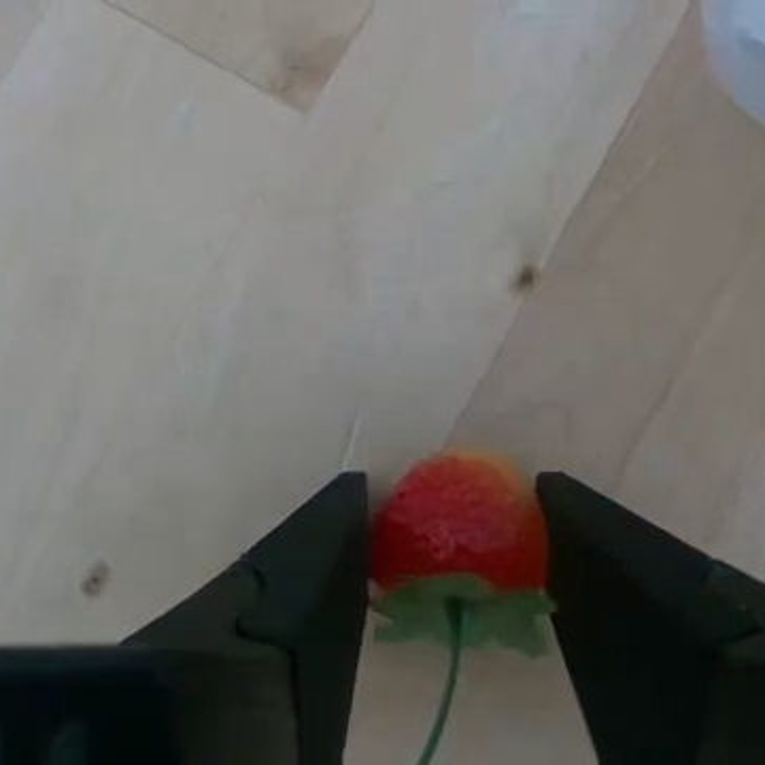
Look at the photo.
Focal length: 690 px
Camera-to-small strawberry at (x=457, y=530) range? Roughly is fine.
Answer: ~4 inches.
